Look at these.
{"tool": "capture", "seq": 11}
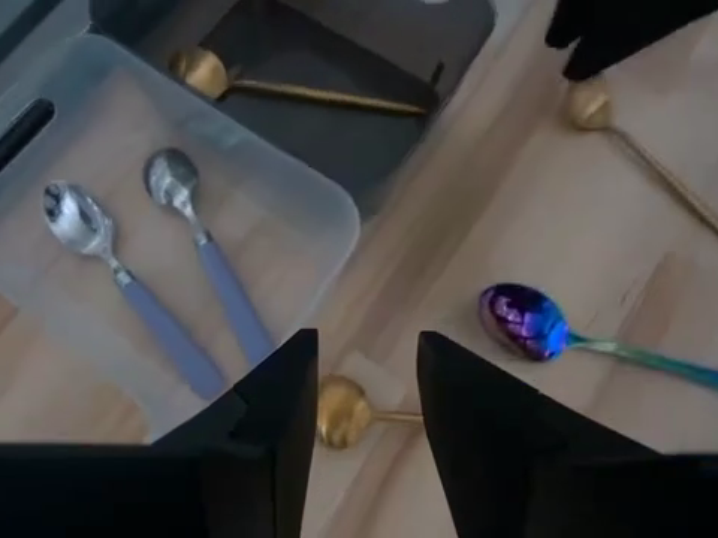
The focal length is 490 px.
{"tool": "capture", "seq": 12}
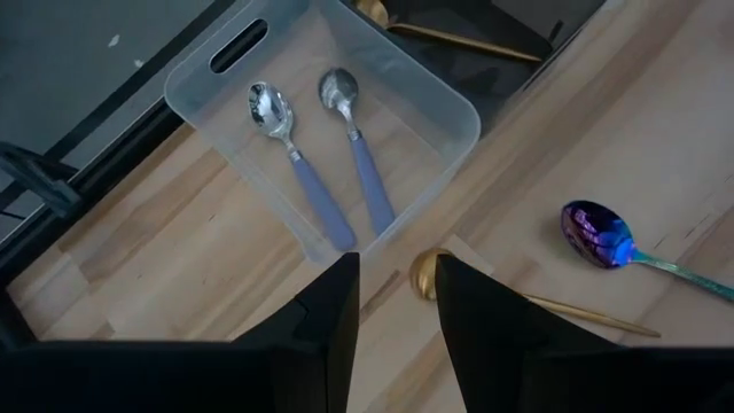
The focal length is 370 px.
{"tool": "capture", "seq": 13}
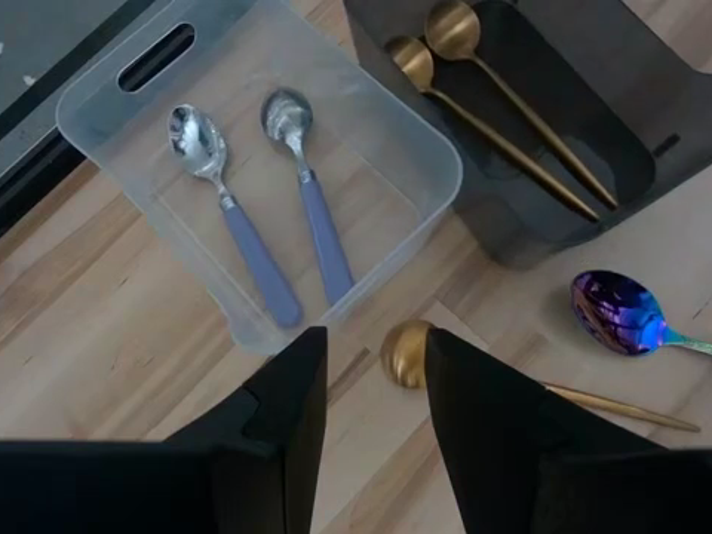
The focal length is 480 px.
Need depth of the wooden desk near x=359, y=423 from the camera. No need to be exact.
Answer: about 28cm
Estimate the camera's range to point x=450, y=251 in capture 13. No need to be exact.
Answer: about 30cm
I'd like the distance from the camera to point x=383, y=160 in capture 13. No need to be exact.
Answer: about 32cm
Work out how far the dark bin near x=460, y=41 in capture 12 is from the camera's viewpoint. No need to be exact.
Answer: about 33cm
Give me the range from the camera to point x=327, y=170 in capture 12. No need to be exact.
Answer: about 32cm
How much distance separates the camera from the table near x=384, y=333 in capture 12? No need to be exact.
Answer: about 28cm
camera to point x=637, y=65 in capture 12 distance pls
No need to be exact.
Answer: about 31cm
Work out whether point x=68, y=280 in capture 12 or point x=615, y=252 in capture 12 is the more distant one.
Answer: point x=68, y=280 in capture 12
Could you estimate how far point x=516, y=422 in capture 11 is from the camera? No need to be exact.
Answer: about 7cm
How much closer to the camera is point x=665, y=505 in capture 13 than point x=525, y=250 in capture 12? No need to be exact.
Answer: 24cm
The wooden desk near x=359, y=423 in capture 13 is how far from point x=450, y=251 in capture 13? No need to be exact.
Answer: about 12cm
